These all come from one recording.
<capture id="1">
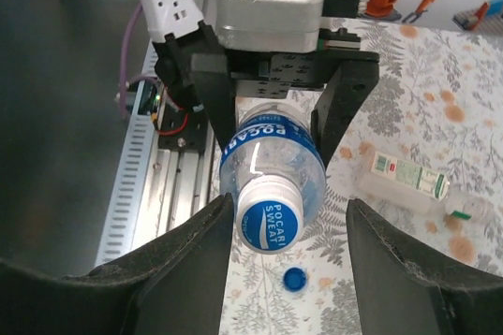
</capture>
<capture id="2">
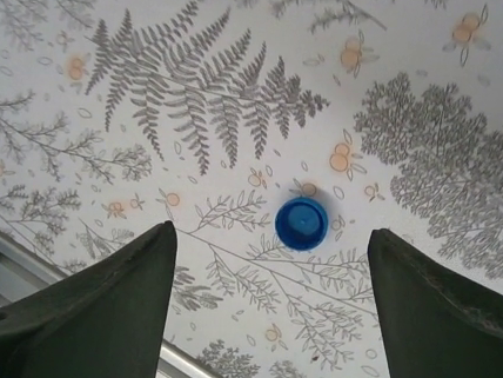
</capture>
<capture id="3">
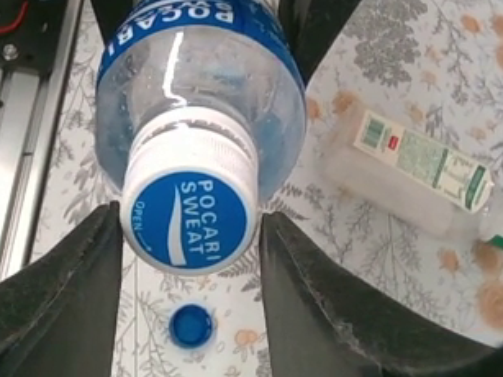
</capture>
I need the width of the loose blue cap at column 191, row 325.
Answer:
1.4 in
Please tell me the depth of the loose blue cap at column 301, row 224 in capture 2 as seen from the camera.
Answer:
11.0 in
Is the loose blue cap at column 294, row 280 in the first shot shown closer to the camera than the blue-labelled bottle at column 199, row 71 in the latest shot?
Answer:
no
